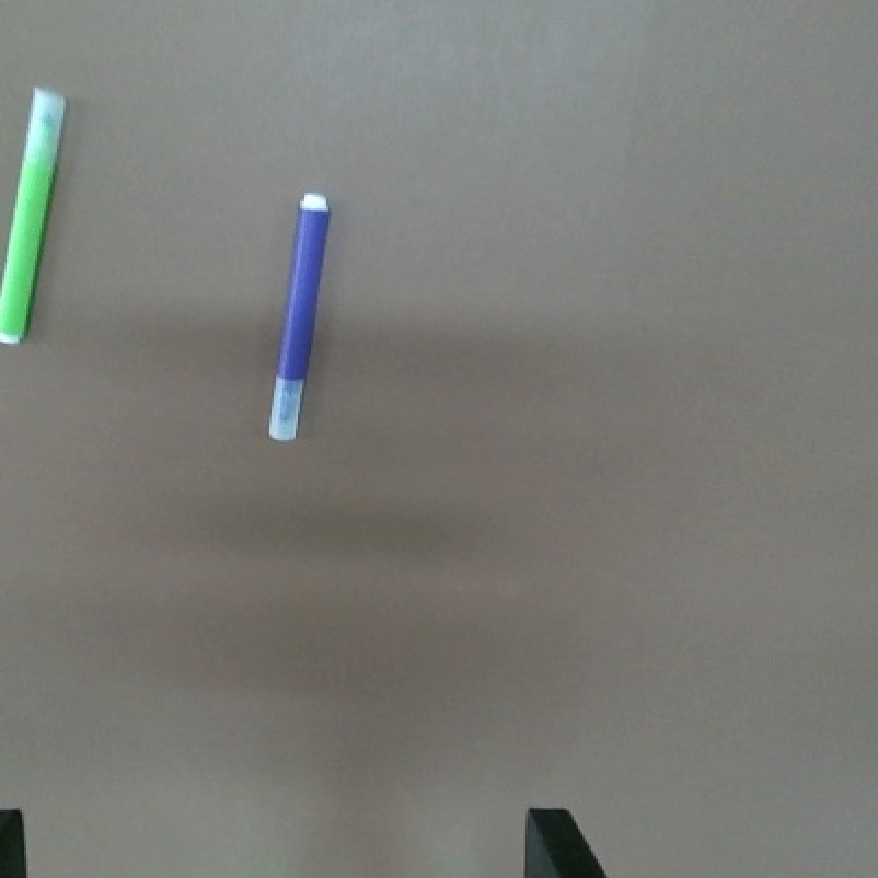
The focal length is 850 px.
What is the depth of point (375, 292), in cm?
45.4
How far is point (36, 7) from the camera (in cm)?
41.2
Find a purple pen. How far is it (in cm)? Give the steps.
Pixel: (301, 318)
Opposite edges: (281, 441), (317, 196)
Size in the image = sqrt((317 - 281)^2 + (441 - 196)^2) = 248 px
Real size ≈ 13.4 cm
Depth = focal length * real size / size in the image = 850 * 13.4 / 248 = 45.9 cm
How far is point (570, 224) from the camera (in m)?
0.435
